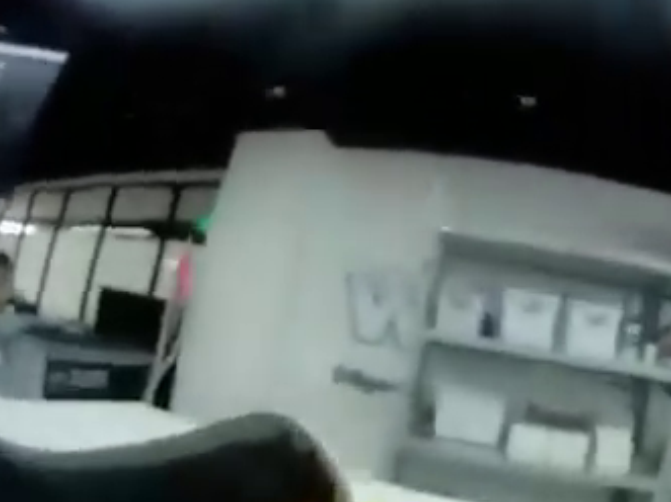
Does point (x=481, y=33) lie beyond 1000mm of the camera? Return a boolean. true
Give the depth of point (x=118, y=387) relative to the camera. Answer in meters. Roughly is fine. around 2.53m
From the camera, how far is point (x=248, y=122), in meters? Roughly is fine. around 3.41m
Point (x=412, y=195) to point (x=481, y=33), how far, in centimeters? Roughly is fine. around 128cm
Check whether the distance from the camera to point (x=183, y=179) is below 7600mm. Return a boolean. true
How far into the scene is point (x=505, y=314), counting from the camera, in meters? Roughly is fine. around 1.94m
